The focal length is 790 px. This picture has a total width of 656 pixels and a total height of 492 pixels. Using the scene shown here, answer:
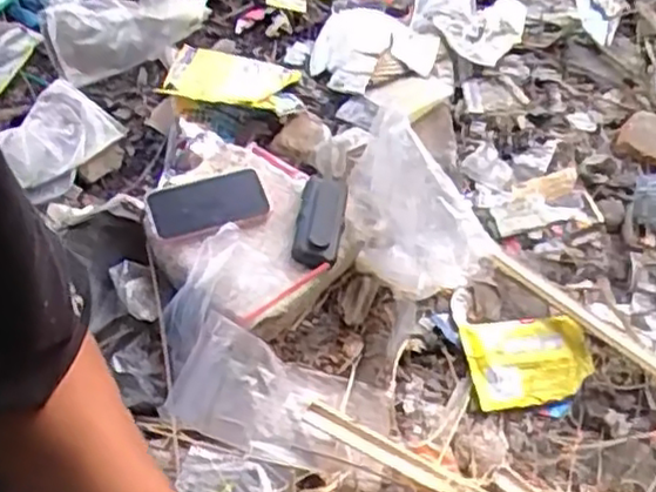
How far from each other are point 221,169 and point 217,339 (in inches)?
8.08

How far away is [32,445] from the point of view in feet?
1.25

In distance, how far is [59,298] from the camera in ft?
1.21

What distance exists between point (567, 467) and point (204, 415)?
402 mm

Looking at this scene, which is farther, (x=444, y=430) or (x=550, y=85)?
(x=550, y=85)

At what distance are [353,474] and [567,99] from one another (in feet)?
1.99

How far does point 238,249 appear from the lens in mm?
831

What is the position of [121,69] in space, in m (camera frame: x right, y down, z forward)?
(-0.272, -0.232, 1.031)

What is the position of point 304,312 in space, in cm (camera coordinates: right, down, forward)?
(-2.7, 7.7, 91.5)

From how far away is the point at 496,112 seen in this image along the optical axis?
3.491 ft

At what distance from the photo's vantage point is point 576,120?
3.579 feet

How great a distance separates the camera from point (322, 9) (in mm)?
1129

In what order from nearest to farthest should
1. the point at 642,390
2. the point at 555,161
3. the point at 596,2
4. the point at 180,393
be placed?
the point at 180,393, the point at 642,390, the point at 555,161, the point at 596,2

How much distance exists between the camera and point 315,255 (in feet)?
2.79

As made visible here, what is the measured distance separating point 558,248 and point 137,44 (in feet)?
2.00

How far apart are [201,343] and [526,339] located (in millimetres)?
376

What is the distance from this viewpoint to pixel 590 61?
43.78 inches

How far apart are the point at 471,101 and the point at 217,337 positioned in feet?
1.66

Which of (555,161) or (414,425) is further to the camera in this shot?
(555,161)

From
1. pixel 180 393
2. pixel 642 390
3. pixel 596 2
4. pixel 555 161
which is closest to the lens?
pixel 180 393

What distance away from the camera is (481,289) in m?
0.96

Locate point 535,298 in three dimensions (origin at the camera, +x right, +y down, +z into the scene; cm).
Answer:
(24.9, 6.3, 94.9)

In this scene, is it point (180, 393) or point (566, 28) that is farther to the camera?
point (566, 28)
